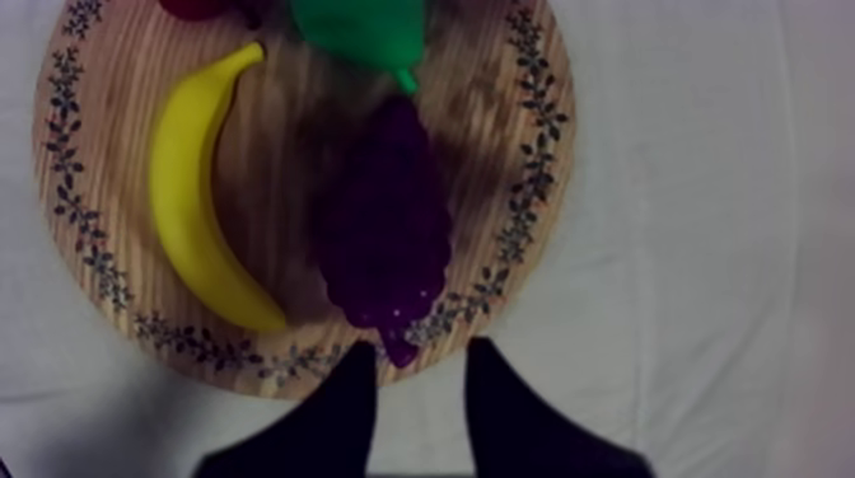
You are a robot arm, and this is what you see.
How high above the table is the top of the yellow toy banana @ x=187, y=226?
The top of the yellow toy banana @ x=187, y=226 is 3.5 cm above the table.
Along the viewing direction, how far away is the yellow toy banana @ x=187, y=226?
Relative to the camera, the yellow toy banana @ x=187, y=226 sits at a depth of 20.6 cm.
